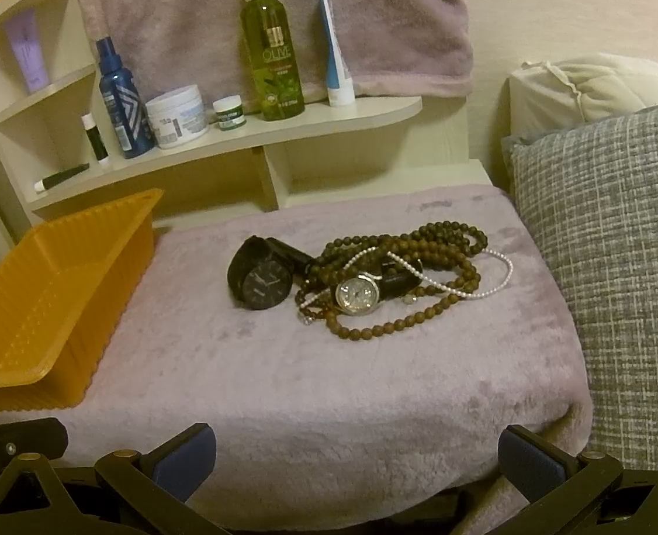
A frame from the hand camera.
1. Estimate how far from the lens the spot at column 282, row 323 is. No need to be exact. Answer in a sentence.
The spot at column 282, row 323 lies at roughly 13in from the camera.
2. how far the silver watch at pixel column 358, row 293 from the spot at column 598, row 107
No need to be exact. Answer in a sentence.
The straight-line distance between the silver watch at pixel column 358, row 293 and the spot at column 598, row 107 is 12in.
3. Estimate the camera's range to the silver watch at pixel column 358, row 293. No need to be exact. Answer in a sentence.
The silver watch at pixel column 358, row 293 has a depth from the camera of 12in.
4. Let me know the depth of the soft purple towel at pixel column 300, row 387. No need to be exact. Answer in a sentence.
From the viewpoint of this photo, the soft purple towel at pixel column 300, row 387 is 11in away.
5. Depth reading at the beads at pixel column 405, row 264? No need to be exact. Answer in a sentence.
The beads at pixel column 405, row 264 appears at a camera distance of 12in.
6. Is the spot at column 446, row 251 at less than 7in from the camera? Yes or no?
no
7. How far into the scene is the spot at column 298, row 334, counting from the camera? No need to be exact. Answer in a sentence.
The spot at column 298, row 334 lies at roughly 12in from the camera.
